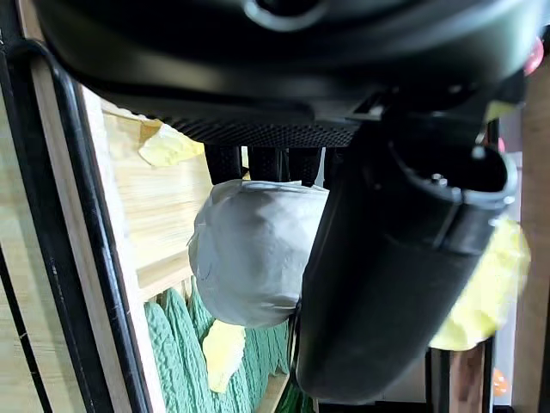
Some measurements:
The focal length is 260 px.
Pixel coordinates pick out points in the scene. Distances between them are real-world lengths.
distance pixel (377, 85) to pixel (322, 100): 10 mm
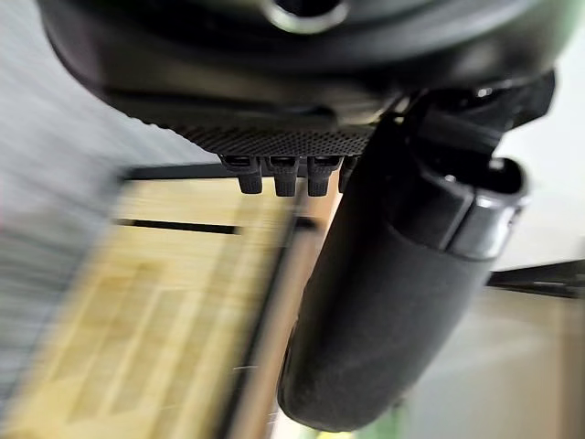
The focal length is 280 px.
distance pixel (121, 304) to pixel (341, 392): 609 mm
